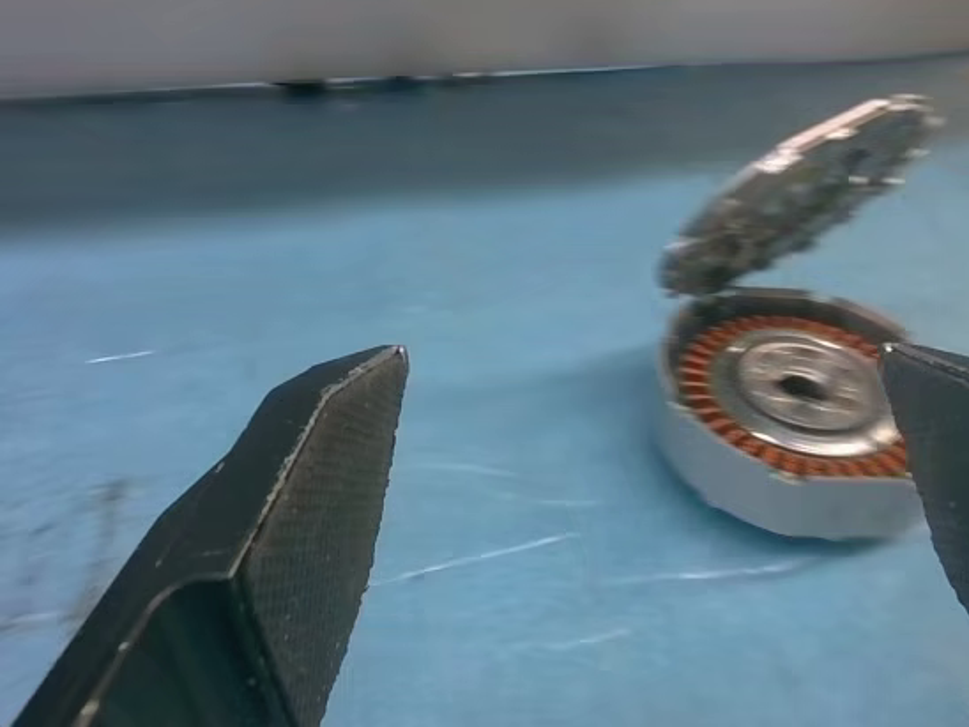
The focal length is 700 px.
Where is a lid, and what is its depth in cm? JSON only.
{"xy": [807, 186], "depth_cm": 20.9}
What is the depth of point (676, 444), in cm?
20.6
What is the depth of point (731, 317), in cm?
24.0
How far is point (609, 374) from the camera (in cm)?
26.6
